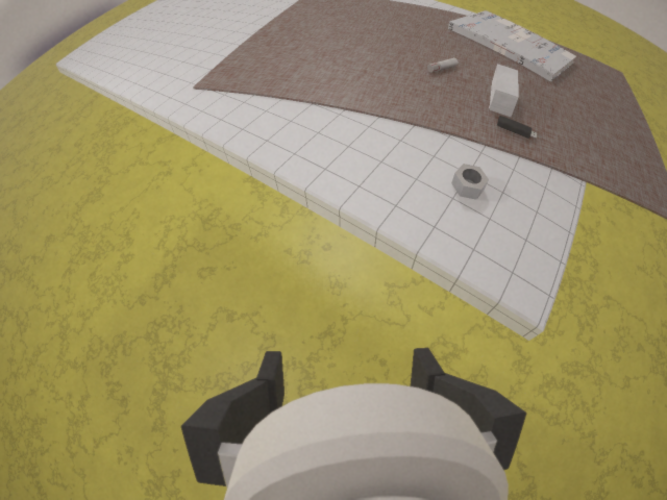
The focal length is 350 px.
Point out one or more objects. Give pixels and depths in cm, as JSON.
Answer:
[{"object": "plug", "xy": [516, 127], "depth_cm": 30.0}, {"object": "book", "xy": [515, 43], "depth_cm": 39.4}, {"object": "battery", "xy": [442, 65], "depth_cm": 35.7}, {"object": "block", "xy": [503, 91], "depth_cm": 30.0}, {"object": "nut", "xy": [472, 176], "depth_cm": 27.4}]

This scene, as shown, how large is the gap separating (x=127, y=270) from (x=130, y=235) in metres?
0.145

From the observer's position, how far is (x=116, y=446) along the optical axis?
75.2cm

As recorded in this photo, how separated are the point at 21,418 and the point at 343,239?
1331 millimetres

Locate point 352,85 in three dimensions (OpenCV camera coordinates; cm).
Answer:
(2.1, -17.9, 34.9)

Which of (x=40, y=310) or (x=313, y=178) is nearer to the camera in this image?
(x=313, y=178)

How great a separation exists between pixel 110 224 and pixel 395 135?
4.107 feet

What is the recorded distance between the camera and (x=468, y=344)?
0.885m

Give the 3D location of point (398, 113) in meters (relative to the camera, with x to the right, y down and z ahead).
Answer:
(0.065, -0.136, 0.322)

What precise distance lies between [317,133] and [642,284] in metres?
1.340

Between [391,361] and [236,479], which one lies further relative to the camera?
[391,361]

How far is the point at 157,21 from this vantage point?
1.776 feet

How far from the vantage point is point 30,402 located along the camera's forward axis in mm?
794

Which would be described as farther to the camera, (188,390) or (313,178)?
(188,390)

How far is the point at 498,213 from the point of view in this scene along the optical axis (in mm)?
260

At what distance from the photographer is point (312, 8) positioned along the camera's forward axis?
0.483 metres

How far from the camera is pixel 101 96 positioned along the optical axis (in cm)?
168.7

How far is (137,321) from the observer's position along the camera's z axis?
0.953 m
